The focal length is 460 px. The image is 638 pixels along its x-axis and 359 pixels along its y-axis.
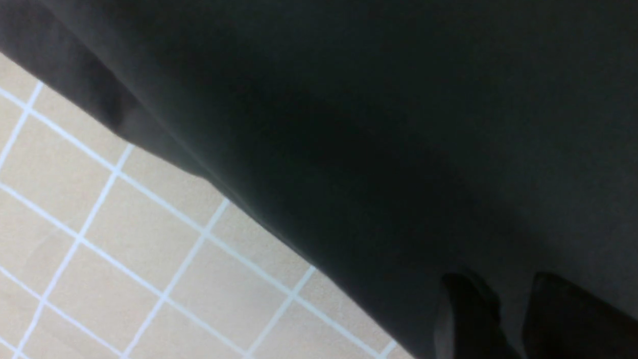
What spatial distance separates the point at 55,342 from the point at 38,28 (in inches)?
5.64

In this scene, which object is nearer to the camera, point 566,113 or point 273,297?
point 566,113

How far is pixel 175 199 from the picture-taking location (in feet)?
0.64

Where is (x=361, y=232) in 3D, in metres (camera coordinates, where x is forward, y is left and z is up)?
(0.170, -0.016, -0.020)

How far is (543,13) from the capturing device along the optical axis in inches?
5.94

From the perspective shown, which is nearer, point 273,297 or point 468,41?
point 468,41

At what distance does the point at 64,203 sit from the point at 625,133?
22.0cm

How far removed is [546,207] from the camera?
0.16m

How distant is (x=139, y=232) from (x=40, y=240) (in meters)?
0.05

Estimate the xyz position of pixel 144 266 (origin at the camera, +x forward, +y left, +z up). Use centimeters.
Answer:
(20.4, 7.6, -3.8)

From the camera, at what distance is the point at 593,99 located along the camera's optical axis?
15.3 cm

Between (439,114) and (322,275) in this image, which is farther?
(322,275)

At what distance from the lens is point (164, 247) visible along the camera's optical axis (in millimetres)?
201

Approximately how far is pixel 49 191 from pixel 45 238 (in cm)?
2.3

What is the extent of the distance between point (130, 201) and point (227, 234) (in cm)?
4.4

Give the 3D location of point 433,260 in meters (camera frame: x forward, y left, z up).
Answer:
(0.169, -0.042, -0.030)

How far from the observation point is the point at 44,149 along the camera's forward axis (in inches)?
7.84

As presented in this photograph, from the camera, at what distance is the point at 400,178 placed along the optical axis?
16.6 centimetres

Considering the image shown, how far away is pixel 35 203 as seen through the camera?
0.21 metres

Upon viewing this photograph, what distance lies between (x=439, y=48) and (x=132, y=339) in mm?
182

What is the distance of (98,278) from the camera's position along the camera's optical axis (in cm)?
21.0
